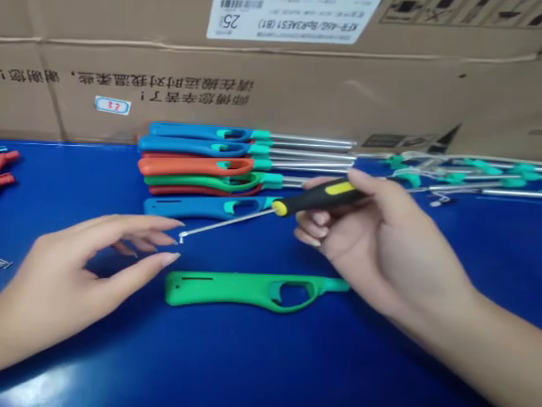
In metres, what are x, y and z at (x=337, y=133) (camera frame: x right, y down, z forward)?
(0.082, -0.124, 0.476)

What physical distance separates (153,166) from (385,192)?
19.8 cm

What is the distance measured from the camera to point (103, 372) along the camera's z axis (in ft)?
0.760

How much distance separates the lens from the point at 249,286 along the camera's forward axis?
289 mm

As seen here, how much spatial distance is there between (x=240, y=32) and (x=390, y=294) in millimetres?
310

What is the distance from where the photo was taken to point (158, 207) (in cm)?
32.0

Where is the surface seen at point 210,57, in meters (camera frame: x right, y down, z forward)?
(-0.057, -0.198, 0.318)

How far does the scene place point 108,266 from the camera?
246 mm

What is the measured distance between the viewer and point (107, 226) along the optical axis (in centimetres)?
19.0

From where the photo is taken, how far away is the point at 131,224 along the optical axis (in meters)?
0.197

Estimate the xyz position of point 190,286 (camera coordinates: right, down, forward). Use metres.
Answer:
(-0.065, 0.091, 0.270)

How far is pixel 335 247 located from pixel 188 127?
238mm

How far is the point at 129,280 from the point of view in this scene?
20.2 centimetres

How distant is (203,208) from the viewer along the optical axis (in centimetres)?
33.8

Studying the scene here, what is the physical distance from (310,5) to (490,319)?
33.0cm

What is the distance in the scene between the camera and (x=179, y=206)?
329 mm

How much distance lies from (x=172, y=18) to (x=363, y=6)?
0.167 meters
